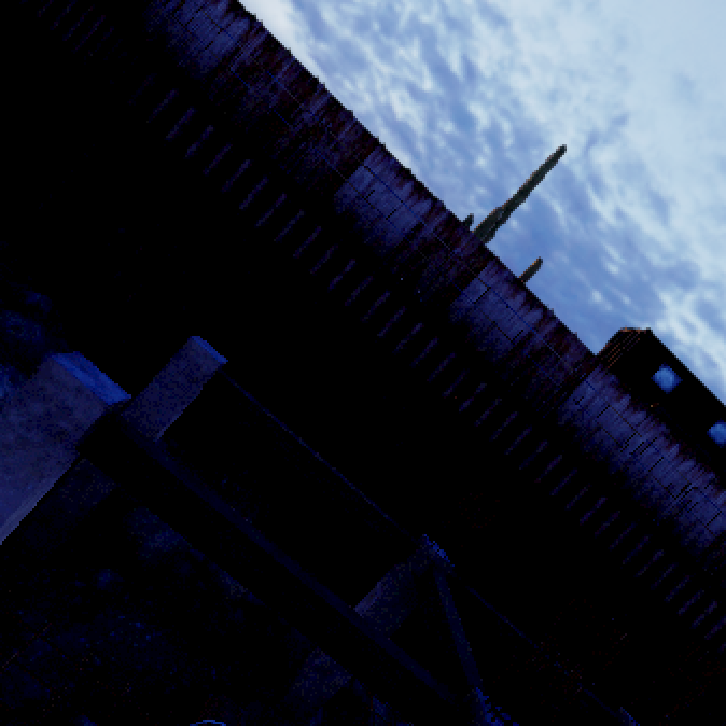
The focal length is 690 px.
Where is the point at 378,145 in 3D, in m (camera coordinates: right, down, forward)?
(0.44, -5.31, 17.67)

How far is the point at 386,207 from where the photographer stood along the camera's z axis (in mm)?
17765

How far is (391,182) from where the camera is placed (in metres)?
17.7

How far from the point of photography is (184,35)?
57.3ft

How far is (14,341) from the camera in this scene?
13295 millimetres

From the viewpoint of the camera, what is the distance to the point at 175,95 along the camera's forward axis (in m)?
15.1

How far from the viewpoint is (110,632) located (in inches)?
415

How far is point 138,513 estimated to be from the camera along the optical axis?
11.8 metres

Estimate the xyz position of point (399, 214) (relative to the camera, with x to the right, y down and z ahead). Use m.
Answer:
(0.99, -3.67, 17.78)

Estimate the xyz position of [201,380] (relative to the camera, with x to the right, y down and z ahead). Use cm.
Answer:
(-246, 31, 1085)

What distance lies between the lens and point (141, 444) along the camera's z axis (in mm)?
6053

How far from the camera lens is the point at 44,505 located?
10.9 m
